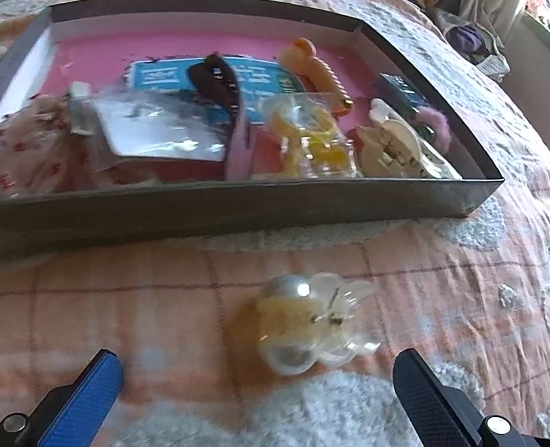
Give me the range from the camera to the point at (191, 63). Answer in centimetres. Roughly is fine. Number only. 22
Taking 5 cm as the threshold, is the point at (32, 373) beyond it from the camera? yes
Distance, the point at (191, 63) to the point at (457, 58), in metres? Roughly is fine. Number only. 0.49
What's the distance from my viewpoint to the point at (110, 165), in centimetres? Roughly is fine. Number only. 12
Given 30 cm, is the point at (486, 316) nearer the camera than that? yes
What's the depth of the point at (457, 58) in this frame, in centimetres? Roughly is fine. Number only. 48
